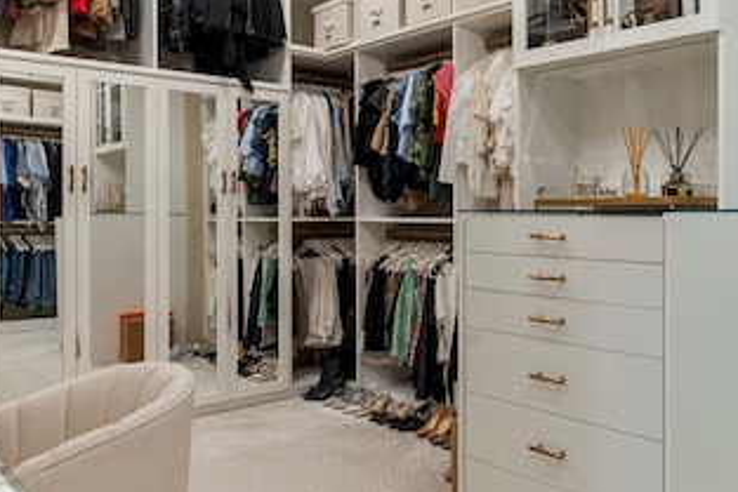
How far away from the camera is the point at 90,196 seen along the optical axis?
3.70 metres

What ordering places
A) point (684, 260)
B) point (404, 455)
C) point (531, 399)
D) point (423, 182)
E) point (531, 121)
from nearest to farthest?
1. point (684, 260)
2. point (531, 399)
3. point (531, 121)
4. point (404, 455)
5. point (423, 182)

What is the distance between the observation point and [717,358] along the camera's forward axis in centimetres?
188

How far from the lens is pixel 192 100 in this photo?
3981 mm

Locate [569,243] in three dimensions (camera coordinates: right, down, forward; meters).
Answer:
(0.57, -0.01, 2.00)

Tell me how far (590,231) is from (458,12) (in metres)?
1.81

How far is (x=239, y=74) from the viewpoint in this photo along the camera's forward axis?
4024 millimetres

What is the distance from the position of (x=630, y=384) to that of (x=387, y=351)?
2276mm

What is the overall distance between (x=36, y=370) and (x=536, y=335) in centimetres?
252

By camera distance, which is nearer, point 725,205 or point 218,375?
point 725,205

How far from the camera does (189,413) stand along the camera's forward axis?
5.29 feet

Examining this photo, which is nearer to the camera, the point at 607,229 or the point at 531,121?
the point at 607,229

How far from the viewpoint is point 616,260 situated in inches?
74.0

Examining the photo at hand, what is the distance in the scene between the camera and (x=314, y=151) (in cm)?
416

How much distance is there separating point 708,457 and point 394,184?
7.60 ft

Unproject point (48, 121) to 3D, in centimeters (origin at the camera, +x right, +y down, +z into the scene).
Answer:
(-144, -58, 360)

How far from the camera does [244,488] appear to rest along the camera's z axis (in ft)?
9.63

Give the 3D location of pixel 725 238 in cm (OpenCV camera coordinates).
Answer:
(98, -2, 189)

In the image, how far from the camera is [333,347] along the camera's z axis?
4364 millimetres

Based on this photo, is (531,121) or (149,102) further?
(149,102)

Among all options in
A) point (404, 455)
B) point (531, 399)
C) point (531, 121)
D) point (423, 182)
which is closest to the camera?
point (531, 399)

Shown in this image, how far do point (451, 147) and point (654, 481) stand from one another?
1.81 m

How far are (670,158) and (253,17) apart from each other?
2.48m
